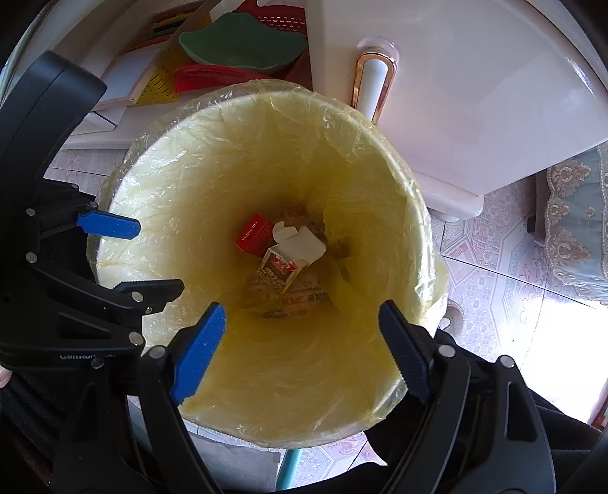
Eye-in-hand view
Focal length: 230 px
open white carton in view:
Yes
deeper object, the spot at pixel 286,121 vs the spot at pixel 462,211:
spot at pixel 462,211
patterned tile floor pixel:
486,243
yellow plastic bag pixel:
190,160
